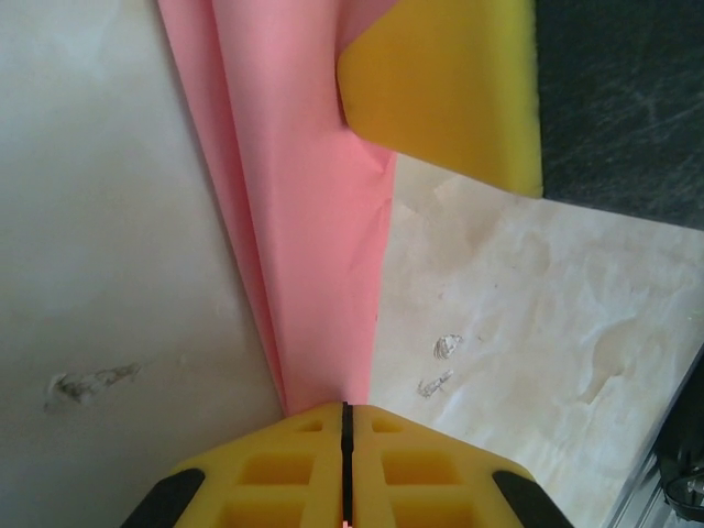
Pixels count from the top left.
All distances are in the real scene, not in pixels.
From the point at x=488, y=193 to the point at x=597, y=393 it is 4.3 inches.
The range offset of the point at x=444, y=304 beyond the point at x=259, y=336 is 1.1 inches.
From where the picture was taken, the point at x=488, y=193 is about 4.5 inches away.
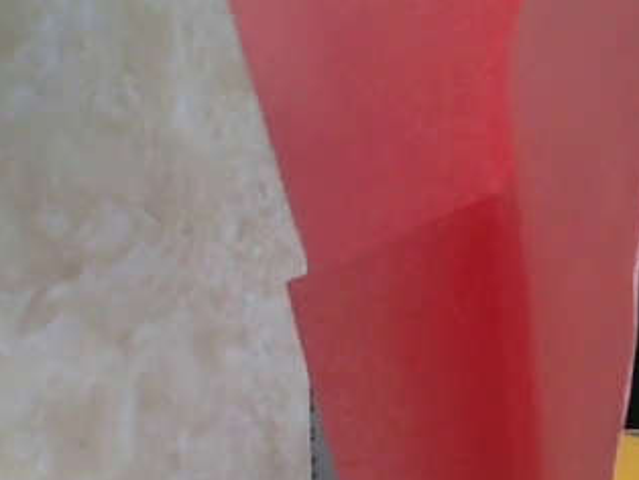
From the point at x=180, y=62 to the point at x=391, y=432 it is 15.7 inches.
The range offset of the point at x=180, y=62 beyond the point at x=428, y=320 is 14.6 inches.
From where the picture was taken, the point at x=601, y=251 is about 3.1 inches away.
